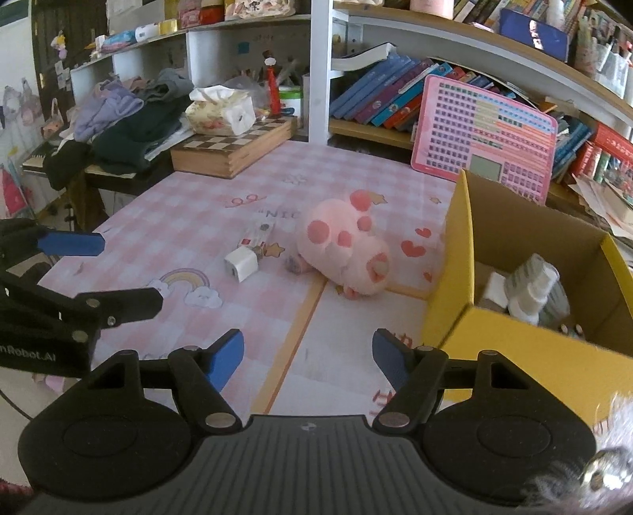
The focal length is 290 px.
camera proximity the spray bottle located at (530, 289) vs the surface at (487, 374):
The surface at (487, 374)
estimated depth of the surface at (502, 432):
4.2cm
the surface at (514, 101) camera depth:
43.6cm
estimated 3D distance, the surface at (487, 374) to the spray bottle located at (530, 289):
17.5cm
